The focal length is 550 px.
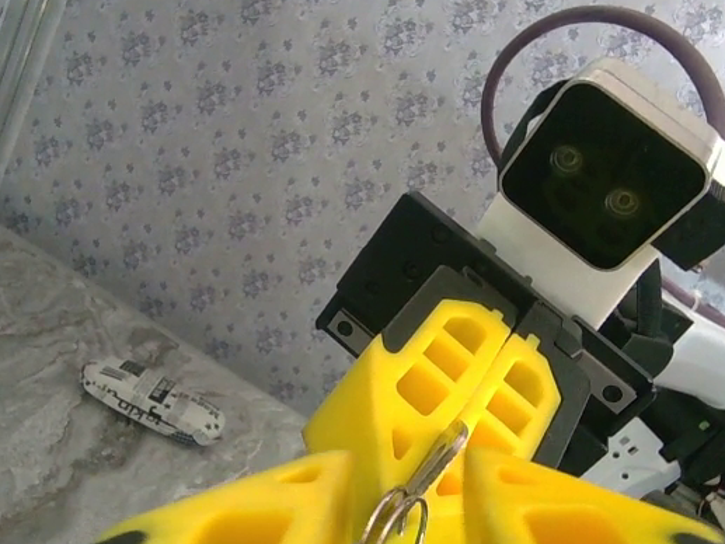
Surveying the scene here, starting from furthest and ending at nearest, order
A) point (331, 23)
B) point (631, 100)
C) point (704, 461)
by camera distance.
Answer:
1. point (331, 23)
2. point (704, 461)
3. point (631, 100)

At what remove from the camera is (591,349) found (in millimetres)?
170

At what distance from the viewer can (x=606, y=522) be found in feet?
0.212

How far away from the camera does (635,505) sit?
2.65 inches

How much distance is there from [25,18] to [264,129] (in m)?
0.332

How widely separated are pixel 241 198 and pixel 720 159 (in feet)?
2.258

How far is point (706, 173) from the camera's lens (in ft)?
0.407

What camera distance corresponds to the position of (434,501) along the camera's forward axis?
107 mm

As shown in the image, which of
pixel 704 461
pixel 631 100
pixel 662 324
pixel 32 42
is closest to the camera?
pixel 631 100

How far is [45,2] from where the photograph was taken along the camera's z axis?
72.8 centimetres

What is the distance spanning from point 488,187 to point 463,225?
59 mm

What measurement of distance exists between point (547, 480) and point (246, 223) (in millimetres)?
736

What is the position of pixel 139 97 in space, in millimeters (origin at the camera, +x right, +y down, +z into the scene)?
(-299, -235, 757)

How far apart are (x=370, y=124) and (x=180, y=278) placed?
1.184 feet

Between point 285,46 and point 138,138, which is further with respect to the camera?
point 138,138

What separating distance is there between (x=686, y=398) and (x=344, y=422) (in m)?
0.433

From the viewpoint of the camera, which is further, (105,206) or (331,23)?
(105,206)

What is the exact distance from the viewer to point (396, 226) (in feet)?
0.570

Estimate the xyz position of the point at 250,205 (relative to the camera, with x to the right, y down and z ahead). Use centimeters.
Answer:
(-15.4, -9.2, 77.2)

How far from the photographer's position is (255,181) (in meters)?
0.761

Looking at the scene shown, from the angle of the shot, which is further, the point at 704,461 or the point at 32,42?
the point at 32,42

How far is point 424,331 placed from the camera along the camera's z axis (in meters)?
0.132

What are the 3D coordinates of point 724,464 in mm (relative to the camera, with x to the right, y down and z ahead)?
(304, 162, 439)
